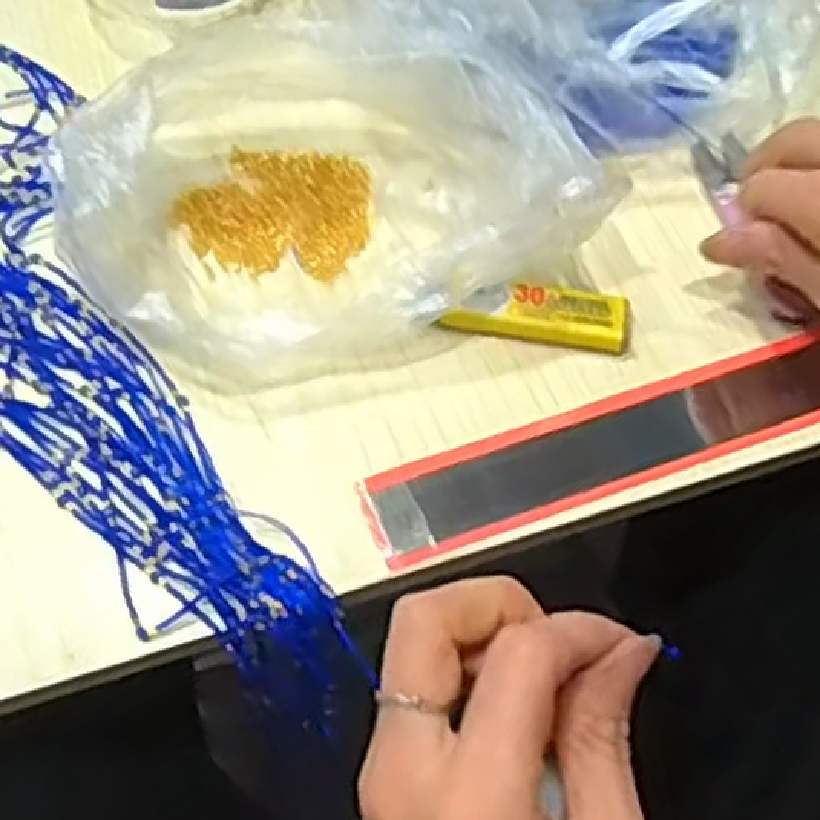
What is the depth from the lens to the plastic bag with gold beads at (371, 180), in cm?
41.8
